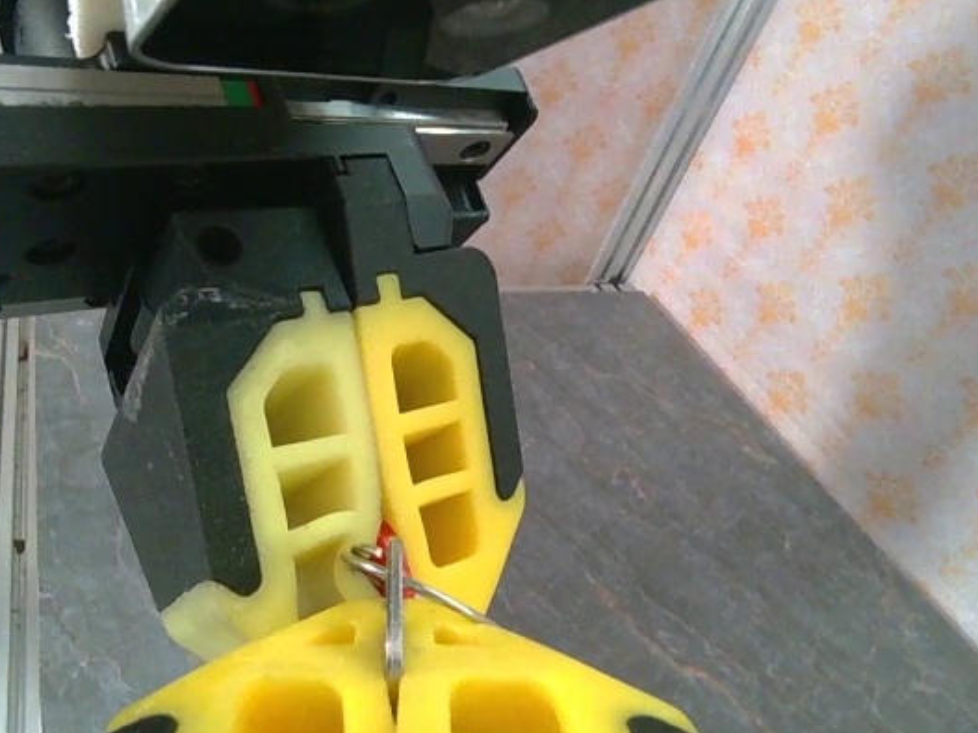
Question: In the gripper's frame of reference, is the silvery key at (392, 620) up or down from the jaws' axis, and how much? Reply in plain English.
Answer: Roughly 0.014m up.

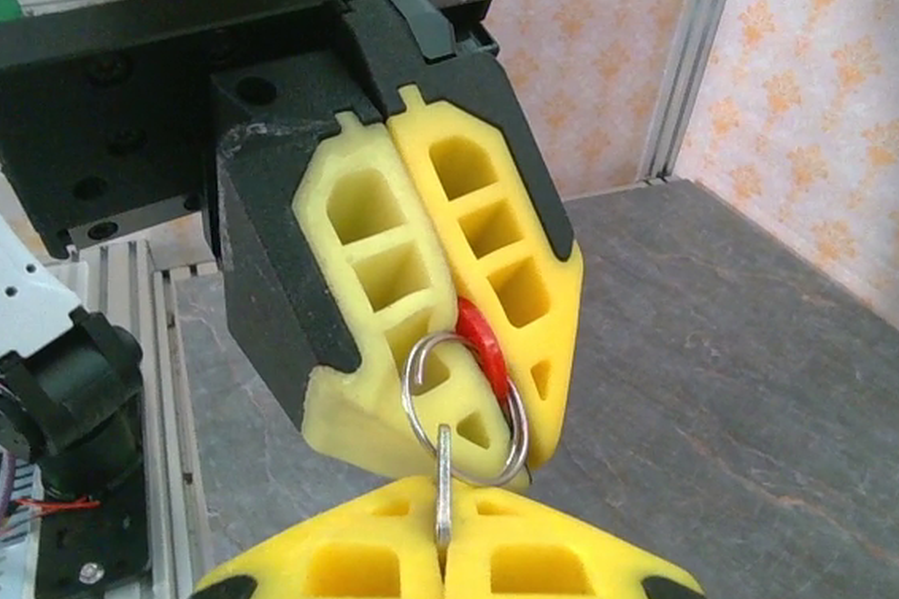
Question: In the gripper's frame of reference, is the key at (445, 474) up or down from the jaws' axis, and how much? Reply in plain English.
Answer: Roughly 0.013m up.

